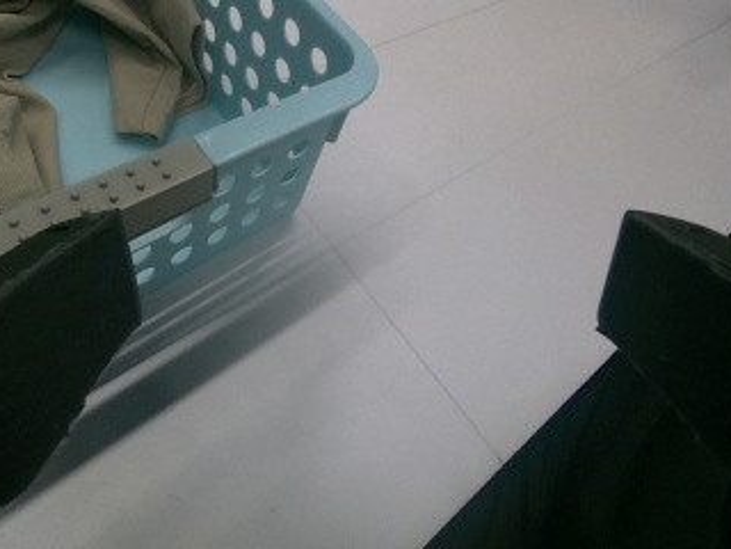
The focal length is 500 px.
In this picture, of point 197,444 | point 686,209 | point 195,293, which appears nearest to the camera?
point 197,444

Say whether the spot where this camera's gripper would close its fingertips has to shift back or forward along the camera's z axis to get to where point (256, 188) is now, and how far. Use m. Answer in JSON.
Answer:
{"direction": "forward", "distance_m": 0.061}

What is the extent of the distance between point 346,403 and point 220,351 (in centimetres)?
5.0

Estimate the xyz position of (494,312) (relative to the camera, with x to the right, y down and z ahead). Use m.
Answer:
(0.056, 0.016, 0.221)

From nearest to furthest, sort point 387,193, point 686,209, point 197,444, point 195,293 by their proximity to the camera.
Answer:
1. point 197,444
2. point 195,293
3. point 387,193
4. point 686,209

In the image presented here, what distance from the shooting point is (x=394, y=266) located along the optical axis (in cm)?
21.6

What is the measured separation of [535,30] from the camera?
0.33m

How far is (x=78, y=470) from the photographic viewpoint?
0.487 ft

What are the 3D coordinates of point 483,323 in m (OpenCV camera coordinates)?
(0.050, 0.021, 0.216)

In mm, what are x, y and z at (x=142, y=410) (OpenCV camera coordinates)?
(-75, 46, 162)

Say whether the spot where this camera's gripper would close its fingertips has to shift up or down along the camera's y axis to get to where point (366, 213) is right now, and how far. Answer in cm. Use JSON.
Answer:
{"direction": "up", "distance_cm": 2.3}

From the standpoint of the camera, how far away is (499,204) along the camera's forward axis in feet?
0.82

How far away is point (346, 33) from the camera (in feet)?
0.49

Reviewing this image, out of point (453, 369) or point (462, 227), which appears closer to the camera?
point (453, 369)

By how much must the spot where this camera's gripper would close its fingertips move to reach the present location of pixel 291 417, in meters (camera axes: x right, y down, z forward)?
(-0.024, 0.055, 0.067)

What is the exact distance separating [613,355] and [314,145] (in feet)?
0.54

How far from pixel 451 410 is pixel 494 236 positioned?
0.09 meters

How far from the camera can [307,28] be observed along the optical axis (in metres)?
0.16

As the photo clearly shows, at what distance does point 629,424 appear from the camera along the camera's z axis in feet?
0.71

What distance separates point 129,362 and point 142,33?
5.50 inches

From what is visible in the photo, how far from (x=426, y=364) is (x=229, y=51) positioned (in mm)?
147

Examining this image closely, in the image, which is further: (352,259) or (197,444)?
(352,259)

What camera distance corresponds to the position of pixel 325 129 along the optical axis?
16.4 cm

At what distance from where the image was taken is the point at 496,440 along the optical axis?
0.637 ft

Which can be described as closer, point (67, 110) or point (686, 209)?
point (67, 110)

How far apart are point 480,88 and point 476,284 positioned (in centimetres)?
12.9

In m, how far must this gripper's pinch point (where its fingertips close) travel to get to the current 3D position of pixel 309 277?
0.10
